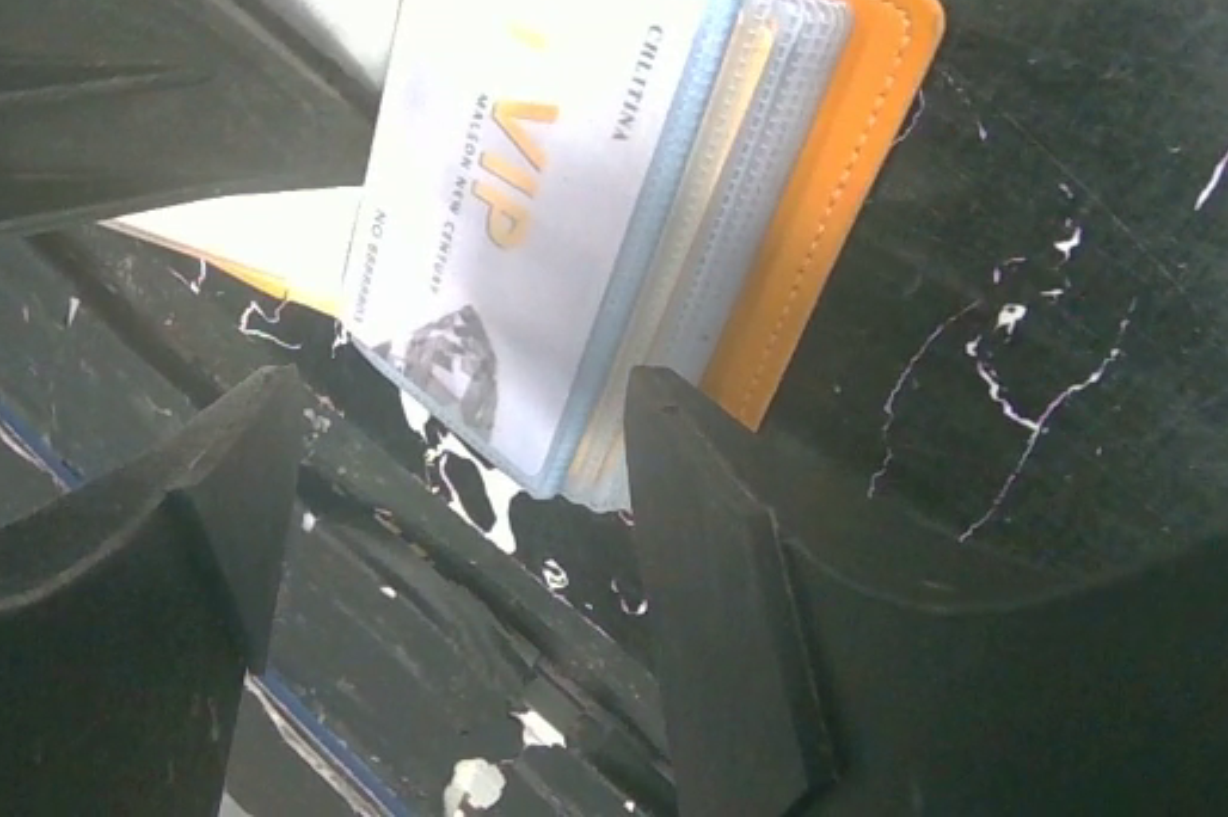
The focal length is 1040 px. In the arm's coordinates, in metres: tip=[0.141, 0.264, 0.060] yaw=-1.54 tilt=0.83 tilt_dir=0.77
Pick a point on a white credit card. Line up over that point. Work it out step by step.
White credit card: pixel (560, 29)
Spot straight below the gripper: (552, 334)
Gap right in the picture ≈ 0.002 m
Gap up in the picture ≈ 0.049 m
Picture right, in the arm's axes = (cos(yaw), sin(yaw)) = (cos(-1.54), sin(-1.54)) = (0.031, -1.000)
Picture up, in the arm's axes = (-sin(yaw), cos(yaw)) = (1.000, 0.031)
Move = gap right × picture right + gap up × picture up = 0.002 × (0.031, -1.000) + 0.049 × (1.000, 0.031) = (0.049, 0.000) m
Goal = tip + move = (0.141, 0.264) + (0.049, 0.000) = (0.190, 0.264) m
Length of the move = √(0.049² + 0.000²) = 0.049 m
Already lined up (within 0.02 m)? 0.049 ≥ 0.02, so no
